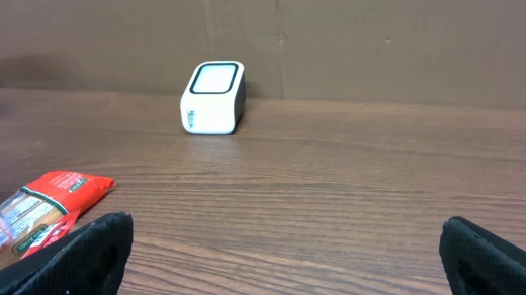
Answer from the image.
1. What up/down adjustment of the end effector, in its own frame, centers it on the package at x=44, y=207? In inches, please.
6.5 inches down.
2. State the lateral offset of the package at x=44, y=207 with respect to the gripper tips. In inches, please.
10.1 inches left.
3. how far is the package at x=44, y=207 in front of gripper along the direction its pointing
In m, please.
Roughly 0.197 meters.
